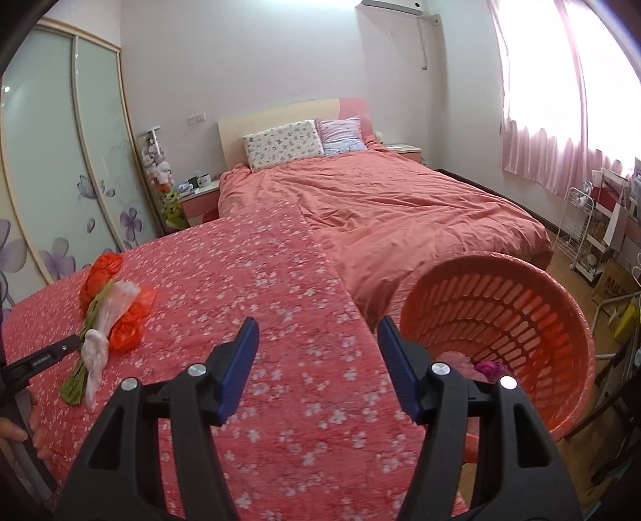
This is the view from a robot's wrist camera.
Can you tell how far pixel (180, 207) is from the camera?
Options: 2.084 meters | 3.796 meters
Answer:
2.084 meters
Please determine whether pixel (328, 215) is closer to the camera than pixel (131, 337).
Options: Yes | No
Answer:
No
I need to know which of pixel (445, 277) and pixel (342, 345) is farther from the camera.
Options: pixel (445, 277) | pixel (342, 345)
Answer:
pixel (445, 277)
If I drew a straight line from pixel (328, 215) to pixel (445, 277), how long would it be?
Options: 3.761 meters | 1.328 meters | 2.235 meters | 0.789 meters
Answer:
0.789 meters
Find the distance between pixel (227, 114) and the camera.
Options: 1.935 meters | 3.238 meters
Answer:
1.935 meters
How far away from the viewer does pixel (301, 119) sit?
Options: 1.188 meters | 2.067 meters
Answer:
2.067 meters
